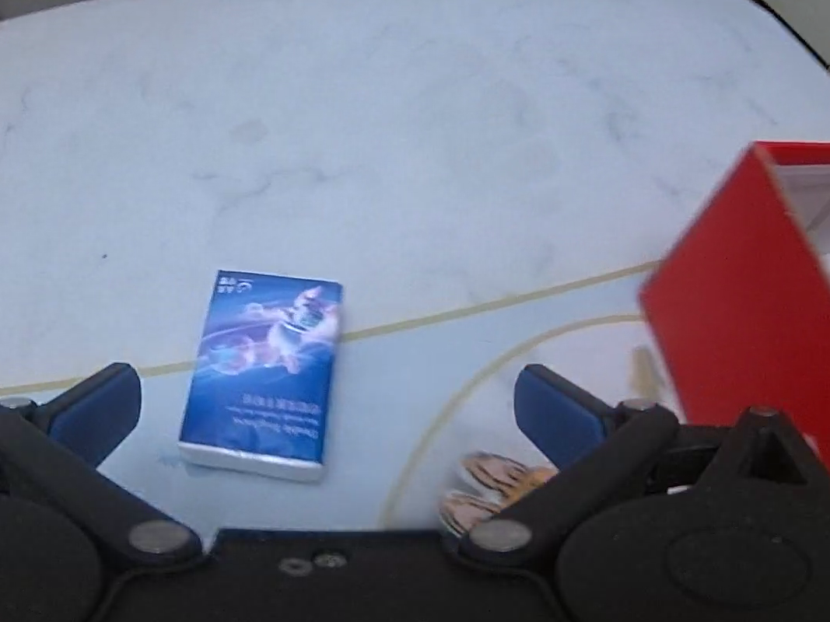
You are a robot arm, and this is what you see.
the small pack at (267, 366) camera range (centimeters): 19.9
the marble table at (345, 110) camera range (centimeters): 31.7
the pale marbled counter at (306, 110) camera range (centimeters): 31.6
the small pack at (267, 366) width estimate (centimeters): 4.8
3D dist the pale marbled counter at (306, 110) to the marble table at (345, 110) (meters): 0.021
